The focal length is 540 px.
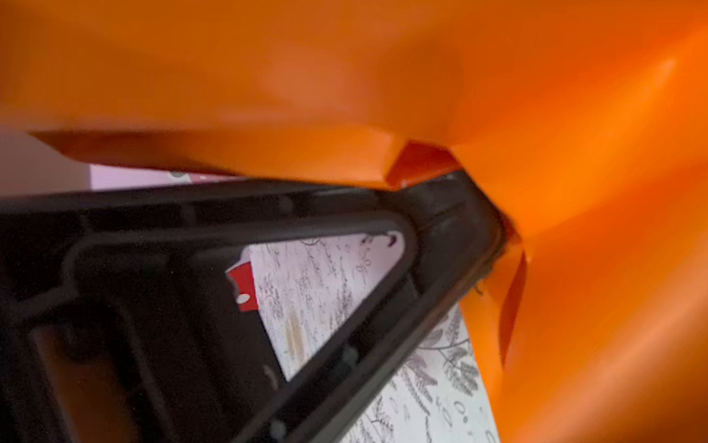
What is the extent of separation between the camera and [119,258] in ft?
0.345

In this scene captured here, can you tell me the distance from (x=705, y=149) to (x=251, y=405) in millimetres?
95

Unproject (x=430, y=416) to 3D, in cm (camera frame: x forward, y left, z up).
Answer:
(15.0, -2.2, -5.2)

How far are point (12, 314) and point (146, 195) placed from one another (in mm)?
25

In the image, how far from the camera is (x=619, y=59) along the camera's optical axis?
0.051 m

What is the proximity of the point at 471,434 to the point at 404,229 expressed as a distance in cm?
6.1

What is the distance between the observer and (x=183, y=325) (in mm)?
113

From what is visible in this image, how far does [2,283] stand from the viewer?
0.326 feet

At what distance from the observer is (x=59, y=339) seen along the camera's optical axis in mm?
100

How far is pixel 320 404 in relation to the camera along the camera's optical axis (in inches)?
3.52

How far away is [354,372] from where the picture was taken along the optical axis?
0.088 metres

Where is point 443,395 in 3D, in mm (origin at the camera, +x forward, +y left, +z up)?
(140, -24, -43)

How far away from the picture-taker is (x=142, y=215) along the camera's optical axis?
0.101m

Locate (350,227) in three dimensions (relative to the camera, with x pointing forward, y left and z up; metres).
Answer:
(0.093, 0.000, -0.001)

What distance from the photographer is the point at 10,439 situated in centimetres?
9.8
